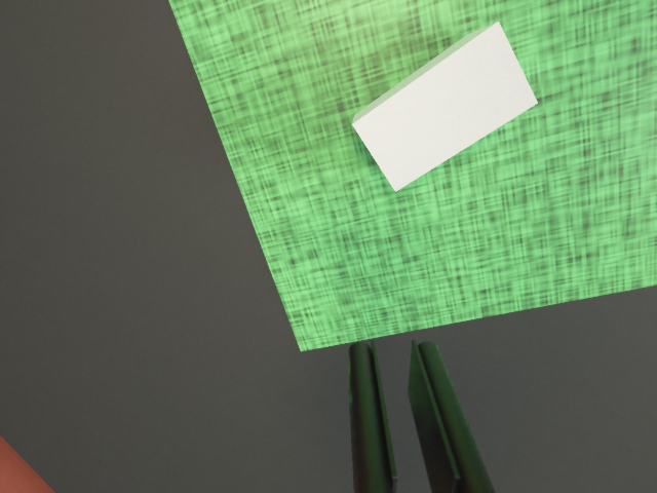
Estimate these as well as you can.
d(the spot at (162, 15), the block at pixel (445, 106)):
0.14 m
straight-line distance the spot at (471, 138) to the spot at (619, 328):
0.16 m
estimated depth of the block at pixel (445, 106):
0.15 m
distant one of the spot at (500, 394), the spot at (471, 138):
The spot at (500, 394)
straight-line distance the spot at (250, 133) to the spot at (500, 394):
0.22 m
